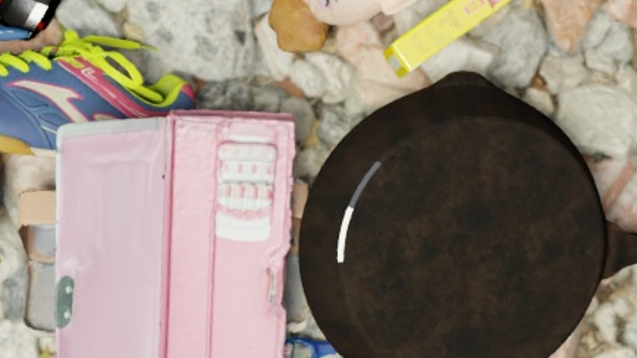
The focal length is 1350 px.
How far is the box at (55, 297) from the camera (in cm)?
99.3
